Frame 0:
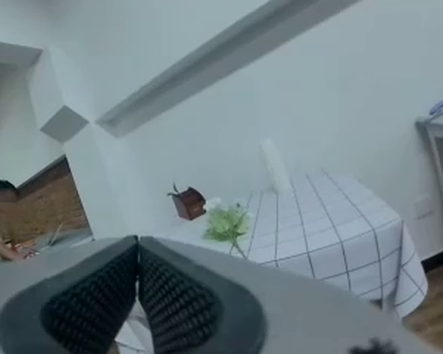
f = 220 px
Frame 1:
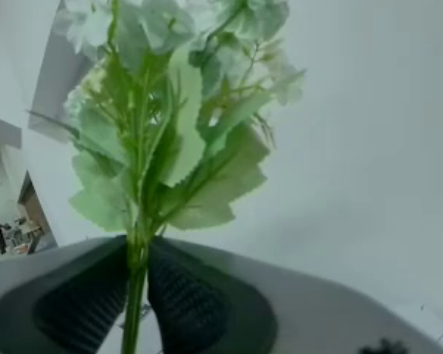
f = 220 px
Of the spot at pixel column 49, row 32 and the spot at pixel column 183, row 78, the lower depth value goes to the spot at pixel column 183, row 78.
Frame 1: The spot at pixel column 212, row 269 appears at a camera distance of 9 centimeters.
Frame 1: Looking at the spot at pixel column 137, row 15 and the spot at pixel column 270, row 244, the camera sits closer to the spot at pixel column 137, row 15.
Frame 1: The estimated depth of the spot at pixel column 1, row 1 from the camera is 50 centimeters.
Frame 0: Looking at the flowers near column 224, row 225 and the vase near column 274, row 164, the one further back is the vase.
